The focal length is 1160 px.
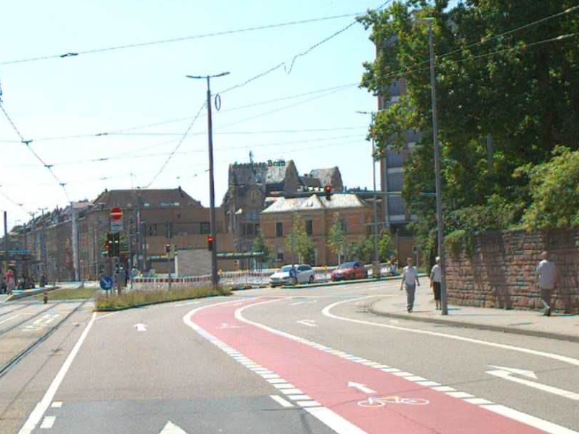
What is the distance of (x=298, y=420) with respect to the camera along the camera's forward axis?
1165 cm

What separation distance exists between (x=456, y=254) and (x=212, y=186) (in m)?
27.4

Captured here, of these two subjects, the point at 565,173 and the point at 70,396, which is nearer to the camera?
the point at 70,396

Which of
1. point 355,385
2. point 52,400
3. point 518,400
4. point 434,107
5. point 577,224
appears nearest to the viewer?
point 518,400

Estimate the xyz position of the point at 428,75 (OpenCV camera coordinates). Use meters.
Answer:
(4.76, -4.63, 40.58)

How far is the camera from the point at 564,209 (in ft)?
104

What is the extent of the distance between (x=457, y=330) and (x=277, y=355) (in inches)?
310

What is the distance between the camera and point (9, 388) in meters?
15.6

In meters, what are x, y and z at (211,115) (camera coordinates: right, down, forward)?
(-4.53, -5.59, 67.23)

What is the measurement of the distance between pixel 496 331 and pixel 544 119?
1431cm

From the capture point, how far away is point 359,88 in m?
61.3

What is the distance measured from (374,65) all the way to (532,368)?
143 feet

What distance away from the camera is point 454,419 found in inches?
455

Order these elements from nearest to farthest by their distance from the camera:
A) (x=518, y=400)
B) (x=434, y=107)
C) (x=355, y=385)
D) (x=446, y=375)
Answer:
(x=518, y=400), (x=355, y=385), (x=446, y=375), (x=434, y=107)

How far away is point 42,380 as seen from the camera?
54.9 ft

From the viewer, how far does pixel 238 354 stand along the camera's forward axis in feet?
70.4

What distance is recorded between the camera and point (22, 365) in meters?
20.0

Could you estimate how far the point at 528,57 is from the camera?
4007 centimetres

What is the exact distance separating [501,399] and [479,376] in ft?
9.48

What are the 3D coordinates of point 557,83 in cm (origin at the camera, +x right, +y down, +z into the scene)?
(901, -426, 3993)

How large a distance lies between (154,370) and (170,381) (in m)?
2.08

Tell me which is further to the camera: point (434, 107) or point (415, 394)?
point (434, 107)

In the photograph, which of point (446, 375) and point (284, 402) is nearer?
point (284, 402)
